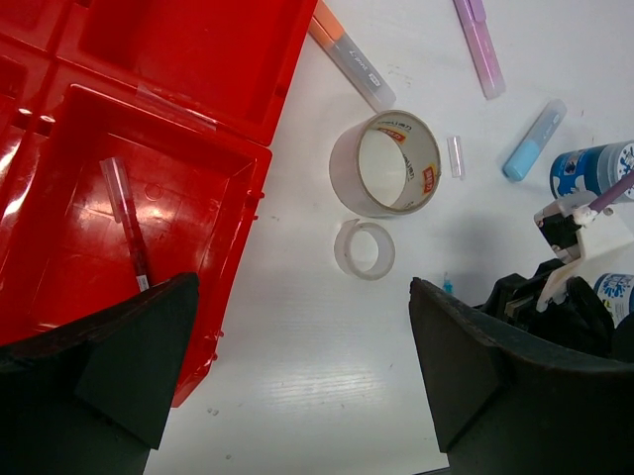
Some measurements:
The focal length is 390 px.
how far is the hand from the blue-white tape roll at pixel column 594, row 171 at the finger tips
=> 396 mm
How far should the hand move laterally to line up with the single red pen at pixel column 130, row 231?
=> left 126 mm
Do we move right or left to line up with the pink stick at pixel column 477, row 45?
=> right
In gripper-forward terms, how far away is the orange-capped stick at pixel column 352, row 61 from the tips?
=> 245 mm
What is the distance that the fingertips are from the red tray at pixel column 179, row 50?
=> 229 mm
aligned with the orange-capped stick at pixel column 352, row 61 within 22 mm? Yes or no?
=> no
